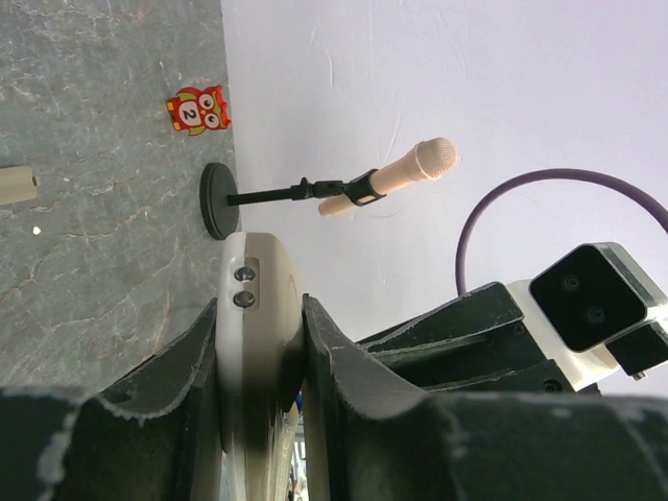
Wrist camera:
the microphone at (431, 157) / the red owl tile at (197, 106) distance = 11 in
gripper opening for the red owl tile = 3 in
